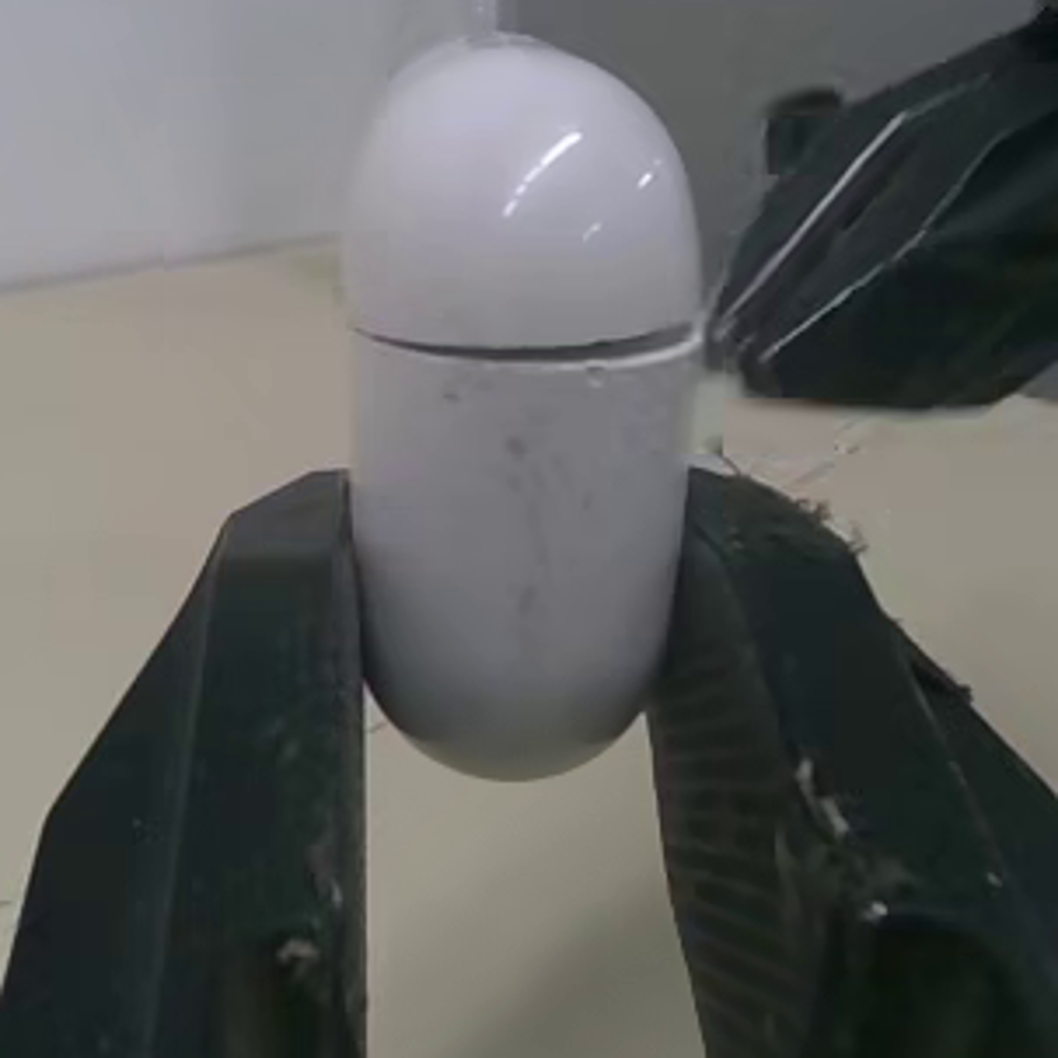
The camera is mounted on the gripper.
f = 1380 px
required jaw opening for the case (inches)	0.8
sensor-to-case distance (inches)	3.0
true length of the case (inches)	1.8
